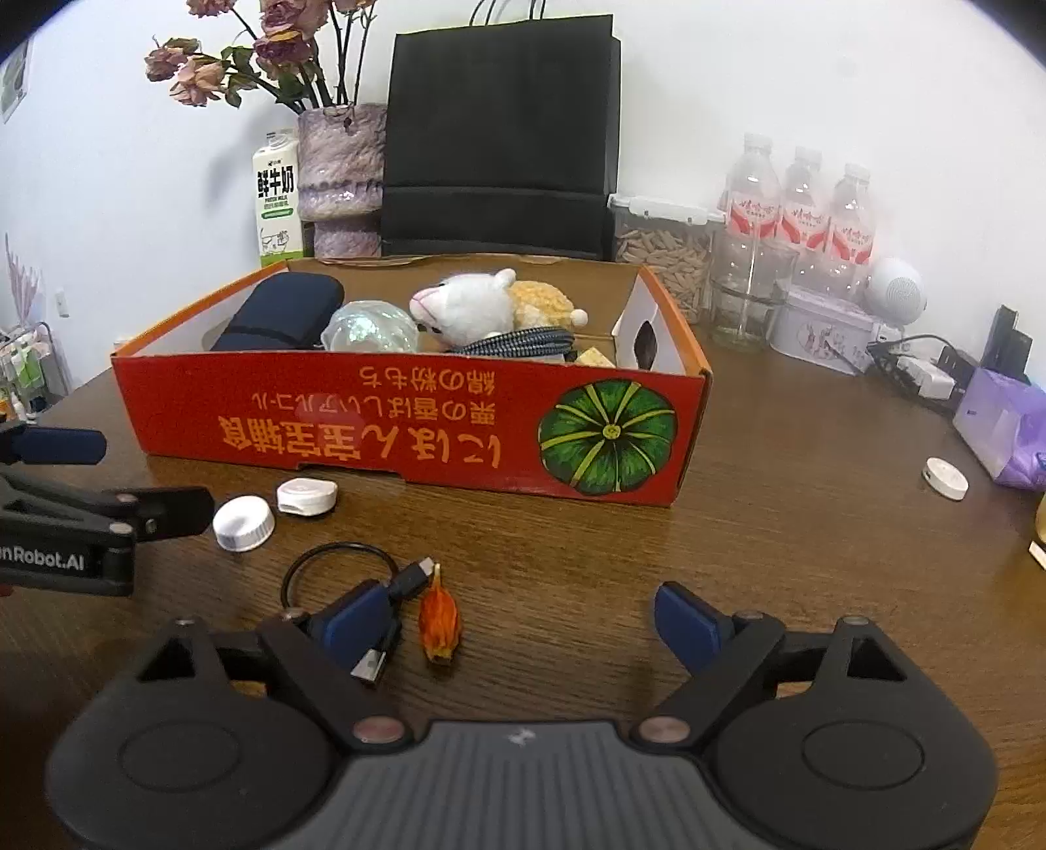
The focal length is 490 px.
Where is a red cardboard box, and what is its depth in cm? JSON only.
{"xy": [392, 431], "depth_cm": 21.4}
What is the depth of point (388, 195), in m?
0.472
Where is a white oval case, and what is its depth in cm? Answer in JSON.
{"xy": [306, 497], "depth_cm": 20.2}
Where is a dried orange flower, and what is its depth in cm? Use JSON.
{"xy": [440, 620], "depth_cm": 15.7}
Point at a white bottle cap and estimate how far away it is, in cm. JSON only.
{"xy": [242, 522], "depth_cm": 19.1}
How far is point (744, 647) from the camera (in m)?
0.077
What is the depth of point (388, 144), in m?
0.438
